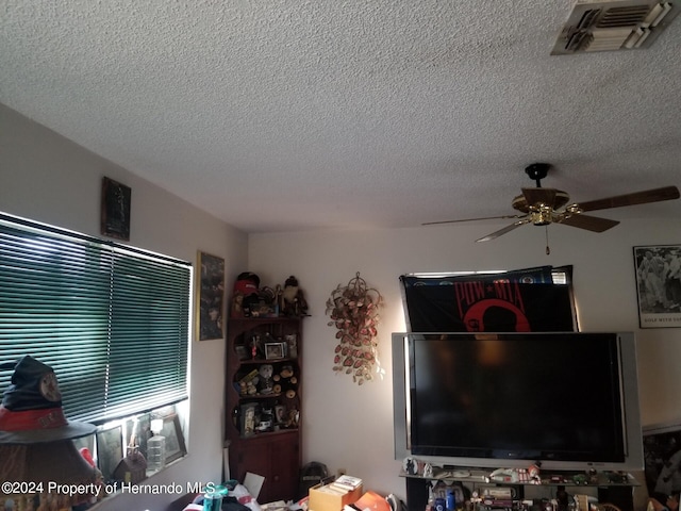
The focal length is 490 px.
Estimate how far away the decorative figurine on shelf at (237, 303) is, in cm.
374.4
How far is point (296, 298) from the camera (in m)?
4.01
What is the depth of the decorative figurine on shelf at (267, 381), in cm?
383.8
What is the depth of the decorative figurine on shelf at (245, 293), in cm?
381.6
